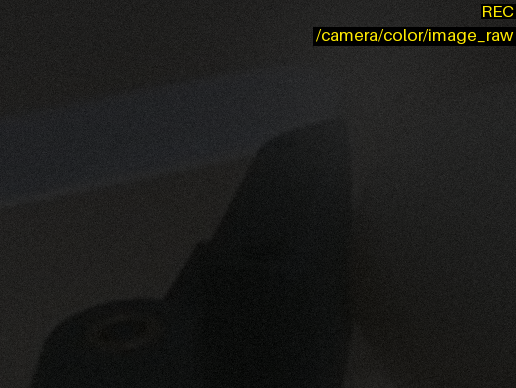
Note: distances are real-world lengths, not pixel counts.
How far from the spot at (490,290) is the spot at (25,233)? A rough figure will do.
0.14 metres
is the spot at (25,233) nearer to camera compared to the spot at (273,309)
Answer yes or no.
no
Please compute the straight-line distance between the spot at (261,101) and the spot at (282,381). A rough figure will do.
0.24 metres
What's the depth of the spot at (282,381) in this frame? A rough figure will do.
0.08 metres
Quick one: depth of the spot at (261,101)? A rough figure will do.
0.32 metres
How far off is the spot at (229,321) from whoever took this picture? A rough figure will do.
0.08 metres
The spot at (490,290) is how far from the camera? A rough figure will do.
0.09 metres
